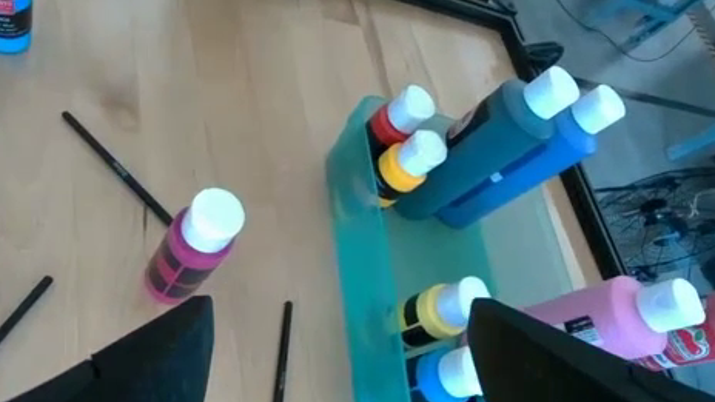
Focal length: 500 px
Operator: Tell the distance of the fingers tips to the tray located at (367, 338). Tell me briefly.
Robot: About 0.236 meters.
